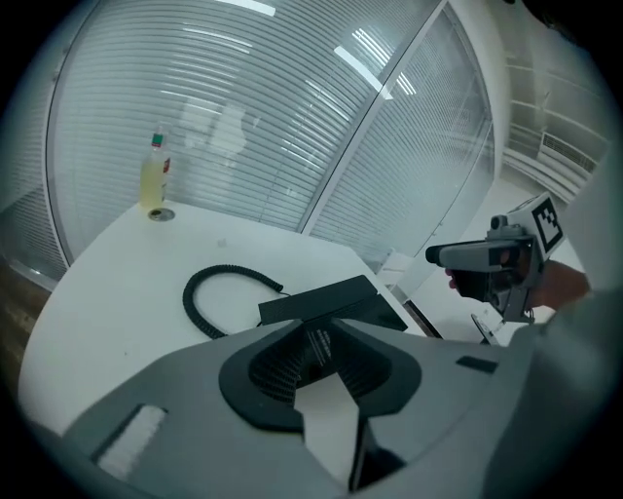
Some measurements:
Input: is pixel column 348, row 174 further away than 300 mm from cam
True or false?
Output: True.
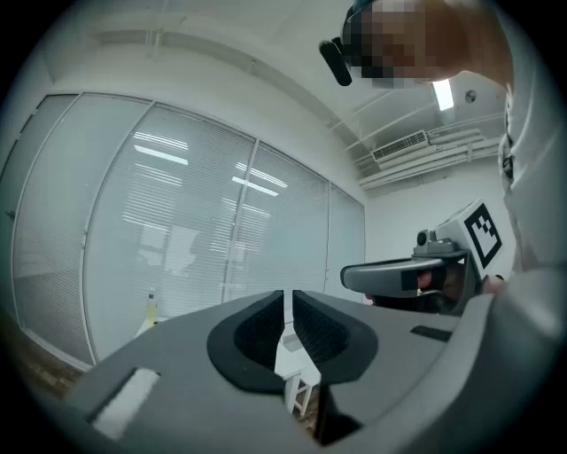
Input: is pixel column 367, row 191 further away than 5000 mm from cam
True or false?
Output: False.
